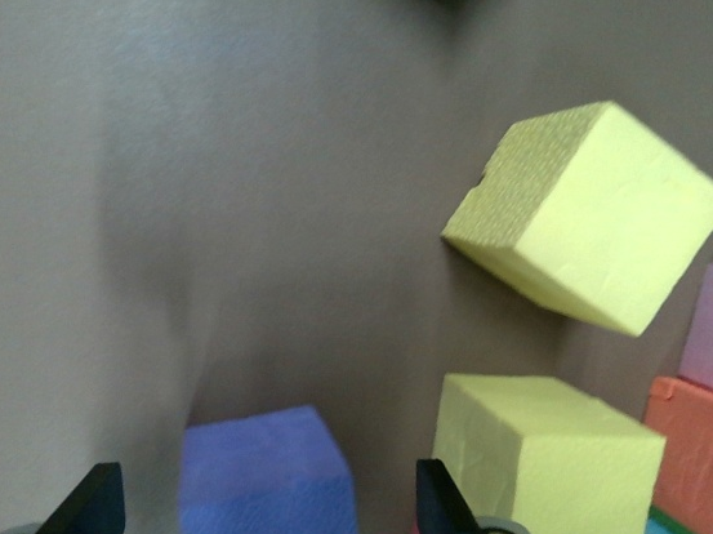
> Would a gripper entering from the right border of the photo reach the yellow matte foam cube seen at (588, 213) sooner than one entering from the left border?
Yes.
> Could a small leftward step, from the camera's view, help line the gripper up with the yellow matte foam cube seen at (588, 213)?
No.
